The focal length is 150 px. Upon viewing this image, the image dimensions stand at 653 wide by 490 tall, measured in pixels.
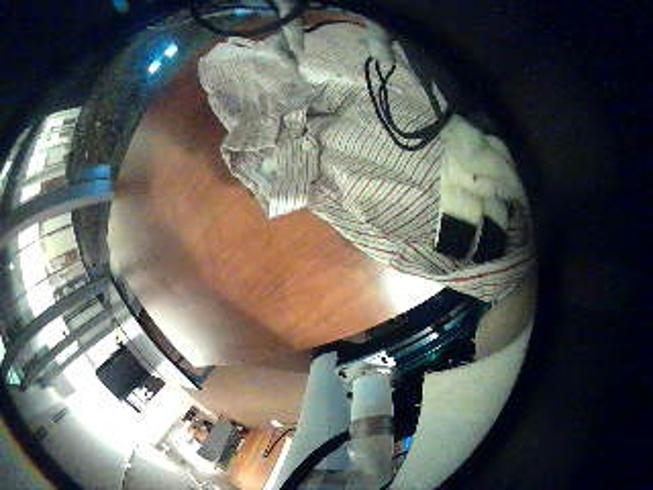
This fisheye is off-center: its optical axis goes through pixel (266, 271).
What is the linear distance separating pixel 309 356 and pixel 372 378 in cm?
115.6

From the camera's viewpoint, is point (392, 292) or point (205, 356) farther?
point (205, 356)

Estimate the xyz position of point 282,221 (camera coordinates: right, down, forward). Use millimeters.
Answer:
(21, -63, 186)

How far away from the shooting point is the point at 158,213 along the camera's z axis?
258 mm

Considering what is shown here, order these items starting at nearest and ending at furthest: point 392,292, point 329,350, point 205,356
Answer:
point 392,292 < point 205,356 < point 329,350

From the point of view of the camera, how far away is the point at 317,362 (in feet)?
3.52

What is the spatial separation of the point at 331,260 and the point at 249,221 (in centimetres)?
11.8

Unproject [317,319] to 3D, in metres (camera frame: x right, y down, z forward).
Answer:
(0.080, 0.074, 0.222)

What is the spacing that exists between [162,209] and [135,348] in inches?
60.72

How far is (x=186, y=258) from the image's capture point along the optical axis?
0.27 m

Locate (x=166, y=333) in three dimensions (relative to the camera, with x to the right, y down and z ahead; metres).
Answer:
(-0.354, 0.222, 0.462)

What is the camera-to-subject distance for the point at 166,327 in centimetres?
44.1

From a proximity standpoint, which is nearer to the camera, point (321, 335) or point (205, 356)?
point (321, 335)

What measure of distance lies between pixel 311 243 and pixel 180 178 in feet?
0.77

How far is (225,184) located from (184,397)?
684.8 centimetres

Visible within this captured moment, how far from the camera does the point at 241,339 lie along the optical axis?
1.009ft

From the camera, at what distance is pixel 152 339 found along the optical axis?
64.2cm

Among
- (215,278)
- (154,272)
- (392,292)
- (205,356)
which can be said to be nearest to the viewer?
(392,292)

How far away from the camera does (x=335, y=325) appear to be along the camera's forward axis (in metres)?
0.21

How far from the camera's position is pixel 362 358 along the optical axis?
27.4 cm

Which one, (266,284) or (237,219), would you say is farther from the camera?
(266,284)

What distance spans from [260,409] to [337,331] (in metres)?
3.14

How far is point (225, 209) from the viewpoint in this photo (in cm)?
20.5
